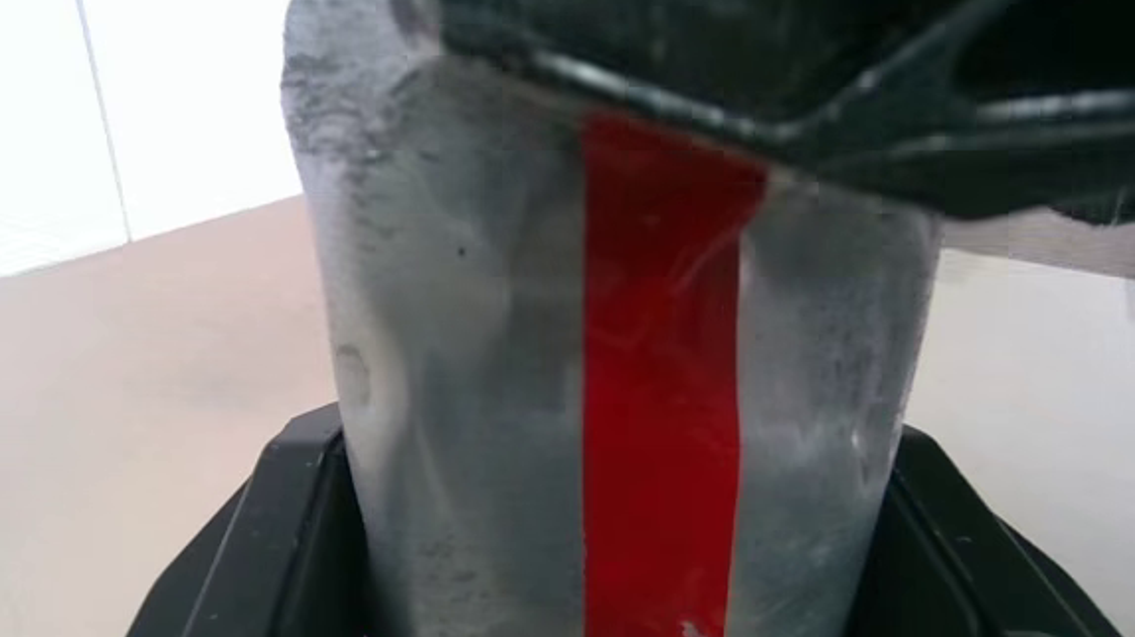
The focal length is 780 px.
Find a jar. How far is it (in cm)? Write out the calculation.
Pixel: (621, 454)
Edges: (337, 368), (912, 368)
Apparent size = 912 - 337 = 575 px
True size ≈ 4.5 cm
Depth = focal length × true size / apparent size = 780 × 4.5 / 575 = 6.1 cm
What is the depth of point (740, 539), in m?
0.06
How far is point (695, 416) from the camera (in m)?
0.06
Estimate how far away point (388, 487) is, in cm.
6.4
